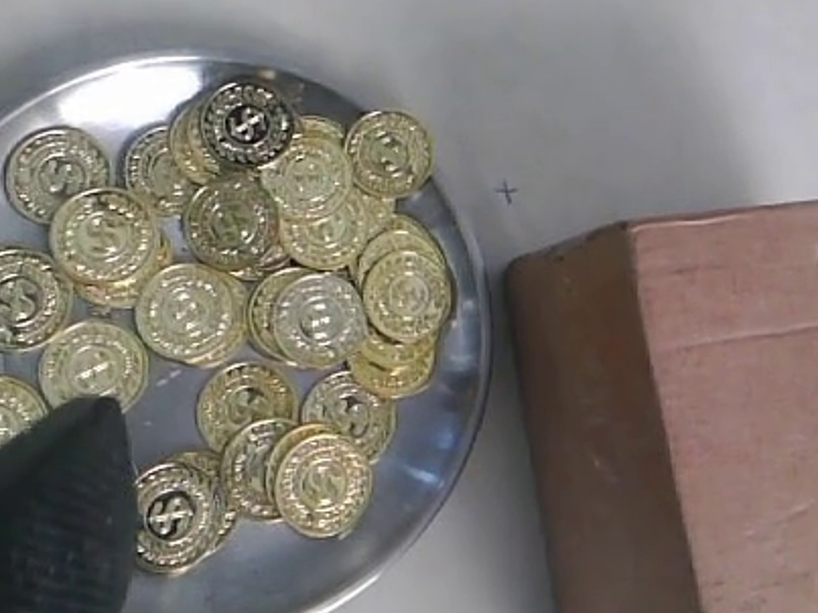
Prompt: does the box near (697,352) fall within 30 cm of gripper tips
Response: yep

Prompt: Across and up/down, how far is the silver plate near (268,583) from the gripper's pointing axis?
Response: 6.9 cm left / 17.0 cm down

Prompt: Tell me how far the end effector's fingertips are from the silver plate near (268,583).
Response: 24.9 cm

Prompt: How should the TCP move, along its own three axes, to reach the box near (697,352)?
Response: 6.7 cm right / 8.0 cm down / 16.2 cm forward

